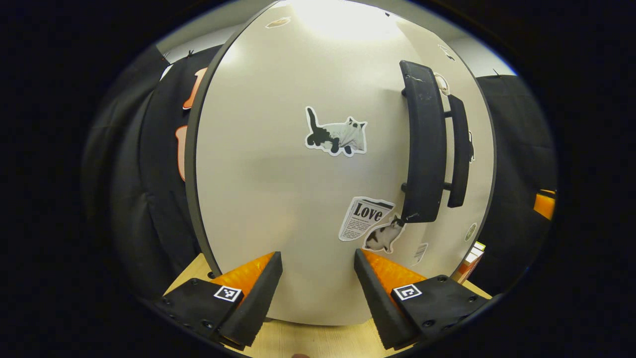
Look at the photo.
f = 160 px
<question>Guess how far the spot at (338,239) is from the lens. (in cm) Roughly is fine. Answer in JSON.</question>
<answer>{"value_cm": 14}</answer>
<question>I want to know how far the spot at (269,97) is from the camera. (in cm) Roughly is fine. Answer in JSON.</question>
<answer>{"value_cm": 12}</answer>
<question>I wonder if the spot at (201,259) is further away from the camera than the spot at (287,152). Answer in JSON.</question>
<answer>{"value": true}</answer>
